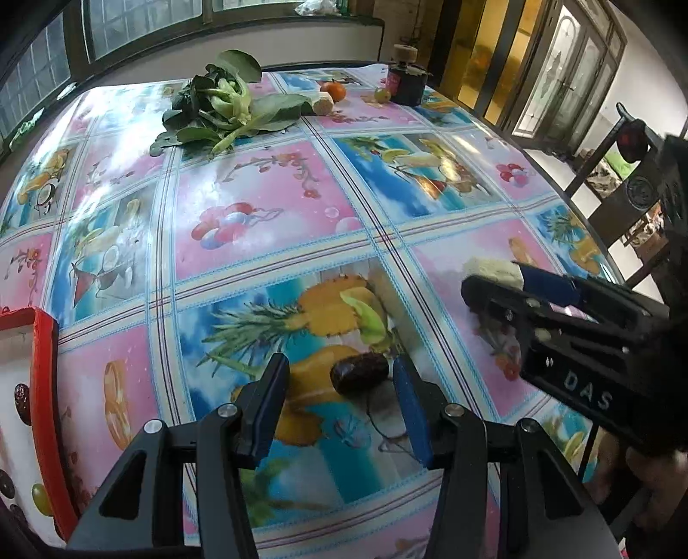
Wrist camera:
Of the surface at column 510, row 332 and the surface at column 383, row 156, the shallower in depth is the surface at column 510, row 332.
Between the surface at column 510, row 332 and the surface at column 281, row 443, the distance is 15 centimeters.
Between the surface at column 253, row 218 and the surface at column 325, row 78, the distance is 36 centimeters.
